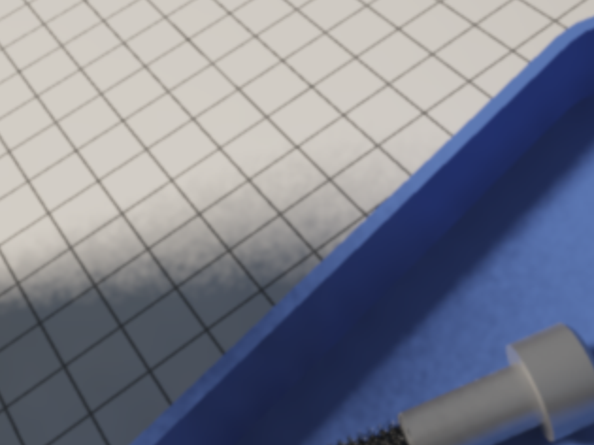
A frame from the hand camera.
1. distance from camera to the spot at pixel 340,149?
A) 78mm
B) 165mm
B)
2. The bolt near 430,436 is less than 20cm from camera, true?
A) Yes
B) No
A)
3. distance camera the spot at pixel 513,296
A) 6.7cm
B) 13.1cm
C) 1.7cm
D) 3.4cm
B)
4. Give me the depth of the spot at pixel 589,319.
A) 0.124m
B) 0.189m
A)
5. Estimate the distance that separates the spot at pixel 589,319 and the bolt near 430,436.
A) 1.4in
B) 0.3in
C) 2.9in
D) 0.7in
A)
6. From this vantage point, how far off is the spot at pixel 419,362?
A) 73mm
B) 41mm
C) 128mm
C)
